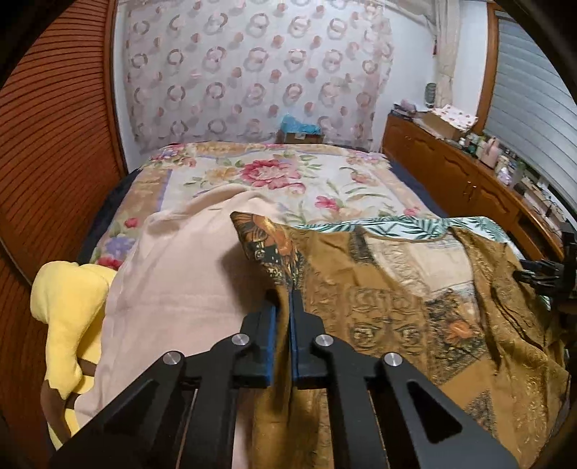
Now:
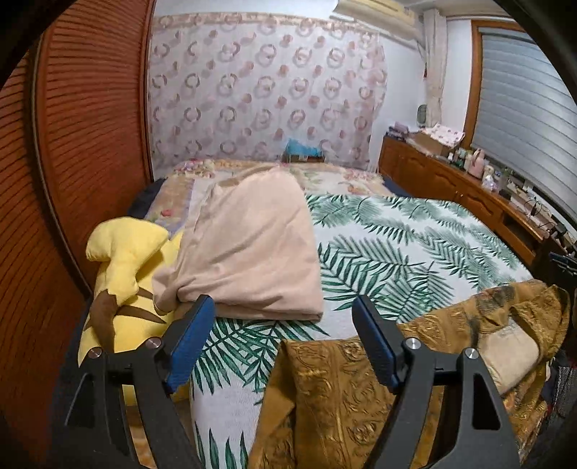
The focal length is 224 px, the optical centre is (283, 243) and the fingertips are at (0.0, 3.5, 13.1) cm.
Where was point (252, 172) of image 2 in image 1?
[204, 205]
